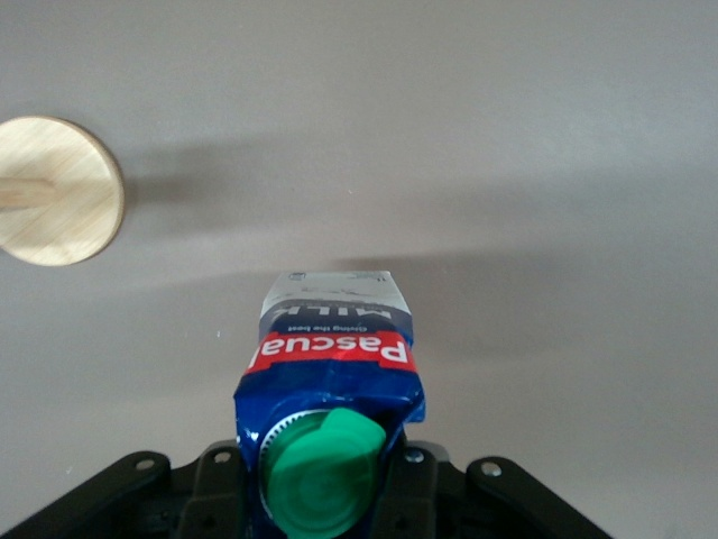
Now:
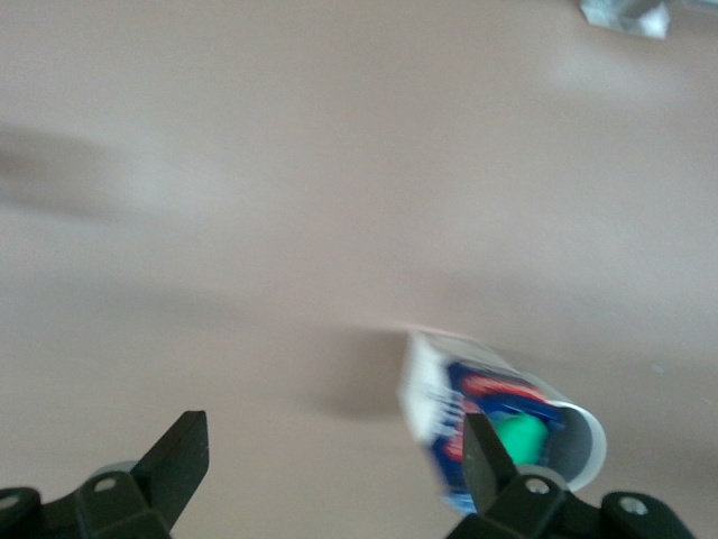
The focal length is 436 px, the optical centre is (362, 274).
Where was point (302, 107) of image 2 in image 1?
[501, 22]
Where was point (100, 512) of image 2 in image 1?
on the gripper
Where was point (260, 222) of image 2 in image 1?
[483, 170]
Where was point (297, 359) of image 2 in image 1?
[553, 309]
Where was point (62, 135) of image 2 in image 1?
[241, 136]
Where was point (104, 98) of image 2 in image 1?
[276, 79]
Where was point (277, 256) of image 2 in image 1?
[509, 203]
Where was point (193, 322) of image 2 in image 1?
[433, 301]
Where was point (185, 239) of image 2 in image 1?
[404, 213]
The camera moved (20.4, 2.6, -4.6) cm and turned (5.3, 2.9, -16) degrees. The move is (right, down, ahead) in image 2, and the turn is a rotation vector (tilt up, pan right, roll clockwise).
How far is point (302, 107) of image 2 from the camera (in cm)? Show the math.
Match in image 1: (501, 22)
Lens distortion: small
Corrected for the turn = (501, 22) rotated by (-5.3, -2.9, 16) degrees = (526, 118)
Shift in x = 526 - 302 = 224 px
Pixels from centre = 526 - 362 = 164 px
Depth = (focal length * move right - pixels from centre * move ahead) / shift = (436 * 20.4 - 164 * (-4.6)) / 224 = (8894.4 - (-754.4)) / 224 = 9648.8 / 224 = 43.1 cm
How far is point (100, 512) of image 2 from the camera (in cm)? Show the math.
Match in image 1: it moves with the camera, so can't triangulate
Depth: about 9.4 cm
